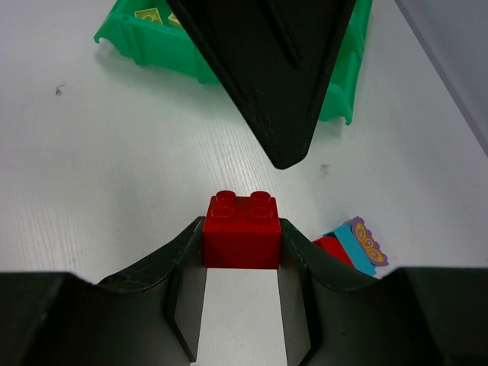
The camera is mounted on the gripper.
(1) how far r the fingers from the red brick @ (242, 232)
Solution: It measures 3.0 cm.
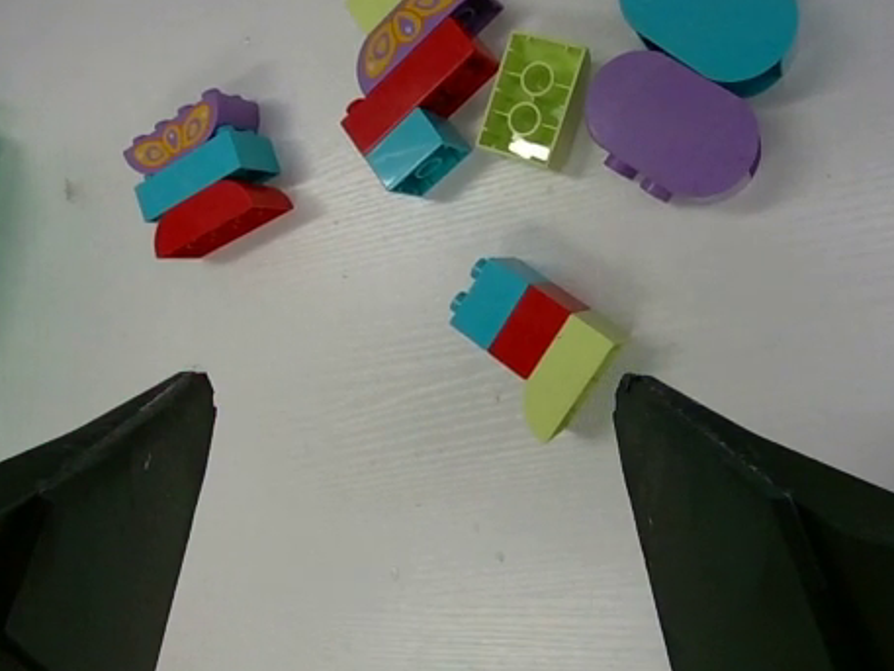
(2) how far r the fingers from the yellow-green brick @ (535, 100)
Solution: It measures 18.3 cm.
